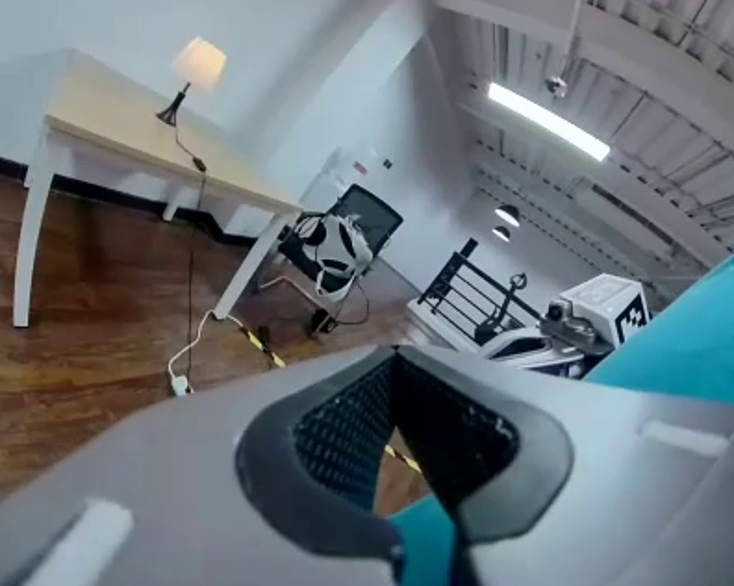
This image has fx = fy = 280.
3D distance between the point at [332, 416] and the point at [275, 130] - 2.48m
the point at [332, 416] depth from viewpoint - 0.08m
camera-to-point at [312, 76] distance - 1.87m
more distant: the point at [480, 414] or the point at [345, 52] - The point at [345, 52]
